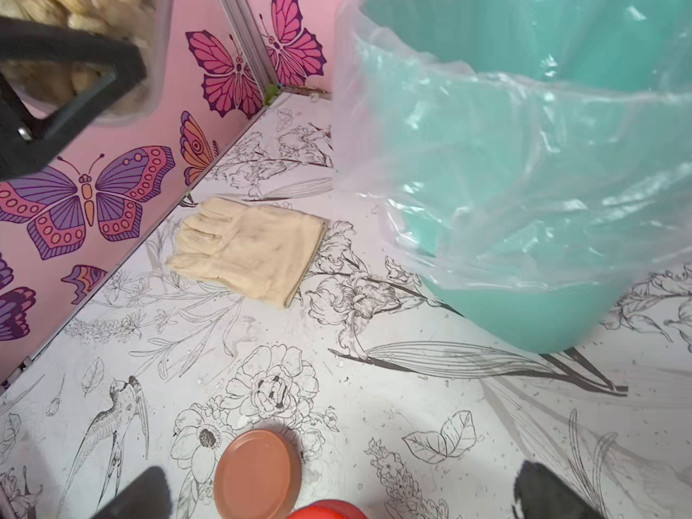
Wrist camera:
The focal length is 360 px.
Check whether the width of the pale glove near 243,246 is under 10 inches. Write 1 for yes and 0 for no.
1
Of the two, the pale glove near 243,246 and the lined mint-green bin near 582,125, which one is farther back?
The pale glove is deeper.
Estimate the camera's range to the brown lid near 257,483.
The camera is 33.2 centimetres from the brown lid near 257,483.
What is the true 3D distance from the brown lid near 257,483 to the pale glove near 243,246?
The distance is about 28.7 centimetres.
